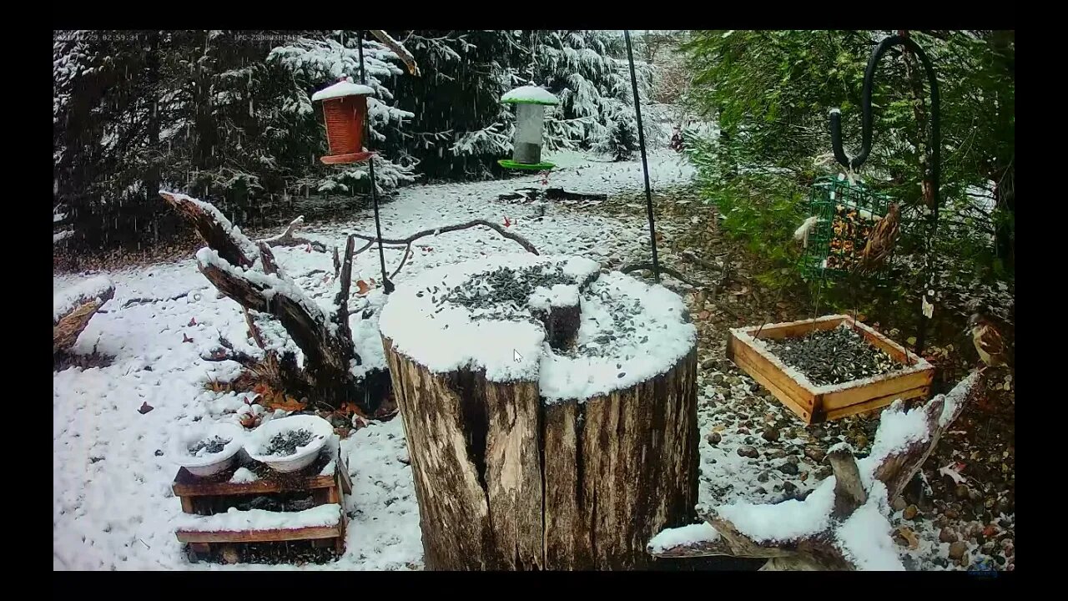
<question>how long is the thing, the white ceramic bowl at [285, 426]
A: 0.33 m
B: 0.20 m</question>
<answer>B: 0.20 m</answer>
